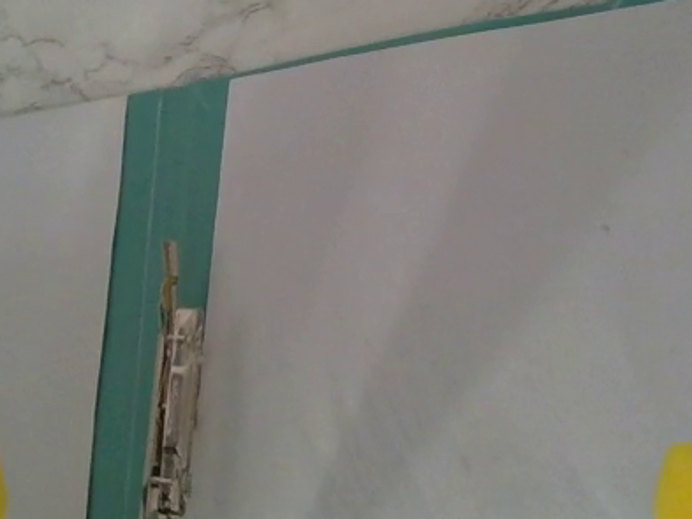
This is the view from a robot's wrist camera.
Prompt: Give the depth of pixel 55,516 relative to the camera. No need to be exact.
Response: 30 centimeters

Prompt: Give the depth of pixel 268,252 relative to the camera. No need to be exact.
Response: 26 centimeters

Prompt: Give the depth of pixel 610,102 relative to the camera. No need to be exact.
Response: 20 centimeters

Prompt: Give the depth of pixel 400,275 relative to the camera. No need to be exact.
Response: 23 centimeters

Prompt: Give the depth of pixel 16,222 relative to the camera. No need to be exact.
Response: 34 centimeters

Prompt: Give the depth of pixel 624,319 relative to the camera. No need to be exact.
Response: 19 centimeters

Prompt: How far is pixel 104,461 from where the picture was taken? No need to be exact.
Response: 29 centimeters

